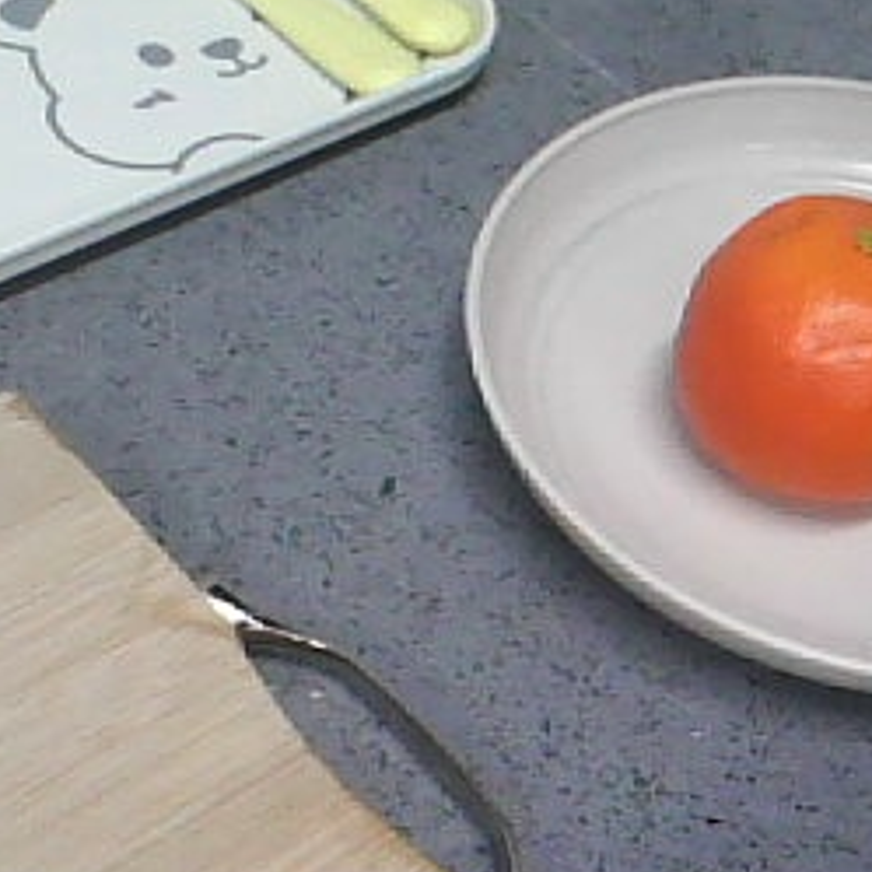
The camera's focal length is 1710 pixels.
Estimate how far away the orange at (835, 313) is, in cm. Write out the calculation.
Real size ≈ 6.8 cm
Edge pixels: (835, 197), (835, 502)
Apparent size = 502 − 197 = 305 px
Distance from the camera = focal length × real size / apparent size = 1710 × 6.8 / 305 = 38.1 cm
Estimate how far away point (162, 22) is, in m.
0.480
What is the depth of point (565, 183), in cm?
43.6
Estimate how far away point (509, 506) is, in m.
0.397
